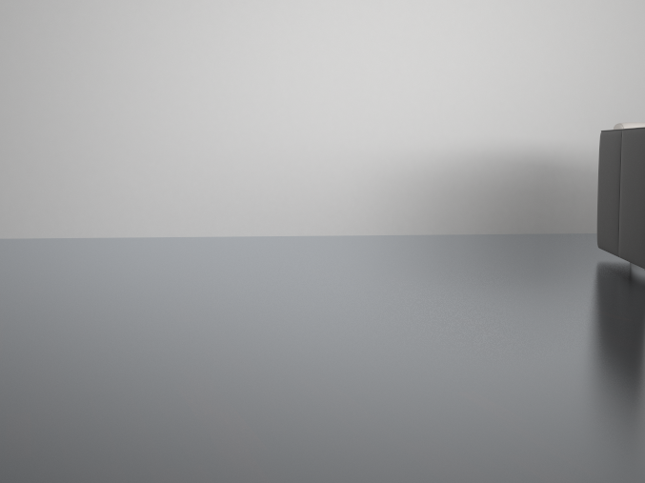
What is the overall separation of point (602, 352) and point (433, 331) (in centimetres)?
47

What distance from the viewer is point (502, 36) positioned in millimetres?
5285

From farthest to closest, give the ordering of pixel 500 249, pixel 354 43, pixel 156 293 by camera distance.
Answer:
pixel 354 43
pixel 500 249
pixel 156 293

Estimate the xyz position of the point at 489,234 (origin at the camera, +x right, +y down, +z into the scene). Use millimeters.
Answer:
(1066, -45, 5379)

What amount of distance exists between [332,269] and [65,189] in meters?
1.66

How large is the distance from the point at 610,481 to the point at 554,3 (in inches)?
180

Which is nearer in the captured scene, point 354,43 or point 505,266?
point 505,266

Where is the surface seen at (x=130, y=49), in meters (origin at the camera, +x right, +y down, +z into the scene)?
(-1.05, -1.04, 4.49)

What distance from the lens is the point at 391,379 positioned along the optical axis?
1.98 meters

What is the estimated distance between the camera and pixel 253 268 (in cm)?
364

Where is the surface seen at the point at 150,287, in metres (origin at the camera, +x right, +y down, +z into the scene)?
(-0.62, 0.16, 3.09)

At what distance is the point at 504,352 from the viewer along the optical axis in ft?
7.42

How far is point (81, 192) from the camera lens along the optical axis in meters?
4.50

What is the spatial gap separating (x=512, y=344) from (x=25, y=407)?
4.22 ft

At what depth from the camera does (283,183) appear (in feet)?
16.0

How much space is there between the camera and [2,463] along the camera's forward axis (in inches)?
56.0

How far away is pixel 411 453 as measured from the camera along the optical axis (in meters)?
1.51

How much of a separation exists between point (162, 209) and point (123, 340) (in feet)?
8.04

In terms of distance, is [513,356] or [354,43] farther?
[354,43]

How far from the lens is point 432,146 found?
5195mm

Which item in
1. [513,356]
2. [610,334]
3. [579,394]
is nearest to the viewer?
[579,394]

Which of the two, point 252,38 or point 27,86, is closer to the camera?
point 27,86

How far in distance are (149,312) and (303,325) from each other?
49 centimetres
